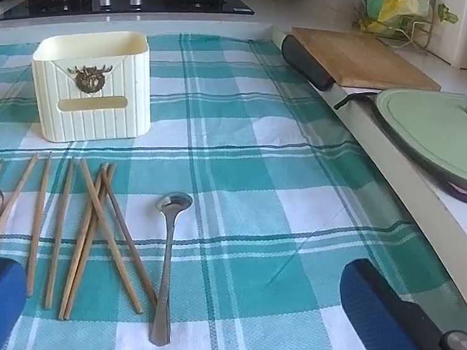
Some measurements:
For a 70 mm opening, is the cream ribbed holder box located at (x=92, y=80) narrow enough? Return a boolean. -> False
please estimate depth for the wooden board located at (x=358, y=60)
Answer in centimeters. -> 65.1 cm
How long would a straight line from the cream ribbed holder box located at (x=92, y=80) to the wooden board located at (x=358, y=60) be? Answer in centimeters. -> 48.3 cm
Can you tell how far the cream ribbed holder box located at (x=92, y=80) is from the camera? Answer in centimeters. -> 49.0 cm
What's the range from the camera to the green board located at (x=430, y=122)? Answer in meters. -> 0.460 m
